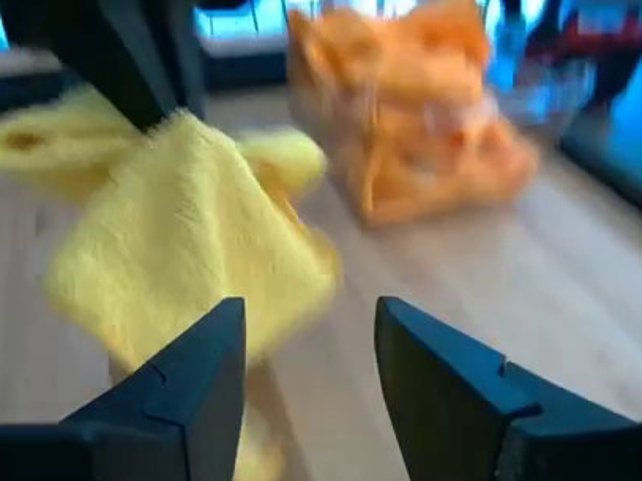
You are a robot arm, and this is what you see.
Query: Depth estimate for pixel (317,76), please.
A. 421 millimetres
B. 837 millimetres
Result: A.
Query: How far from pixel (182,363) is pixel (79,372)?
A. 380 millimetres
B. 604 millimetres
C. 239 millimetres
Result: C.
Query: Which lies at the greater depth: pixel (5,82) or pixel (79,372)?
A. pixel (79,372)
B. pixel (5,82)
Result: B.
Query: How far is it from pixel (317,76) over to pixel (5,82)?
A. 206 millimetres
B. 500 millimetres
C. 779 millimetres
D. 321 millimetres
Result: D.
Query: Between pixel (191,41) and pixel (182,363), which is further from where the shot was taken?
A. pixel (191,41)
B. pixel (182,363)
Result: A.
Query: What's the range from the camera to pixel (382,216)?
A. 394 millimetres
B. 777 millimetres
Result: A.
